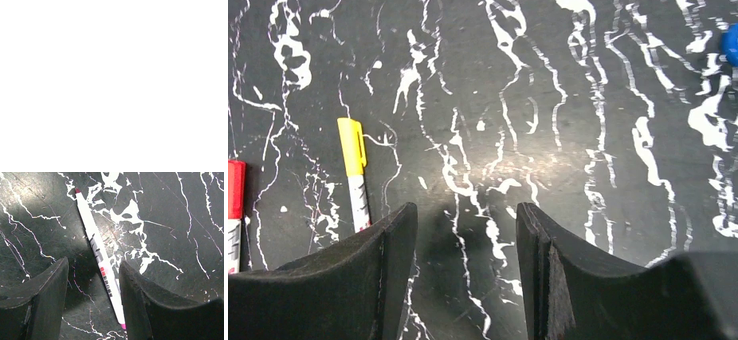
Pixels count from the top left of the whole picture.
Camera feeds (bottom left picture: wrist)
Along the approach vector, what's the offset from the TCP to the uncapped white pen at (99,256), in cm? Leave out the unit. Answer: 1.0
